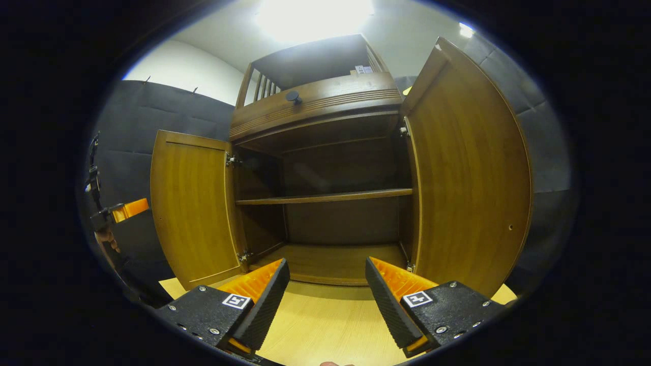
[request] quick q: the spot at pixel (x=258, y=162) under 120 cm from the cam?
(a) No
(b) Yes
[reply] b
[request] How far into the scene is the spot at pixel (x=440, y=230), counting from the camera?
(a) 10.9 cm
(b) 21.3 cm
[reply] b
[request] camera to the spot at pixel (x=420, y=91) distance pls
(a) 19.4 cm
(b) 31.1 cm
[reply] a
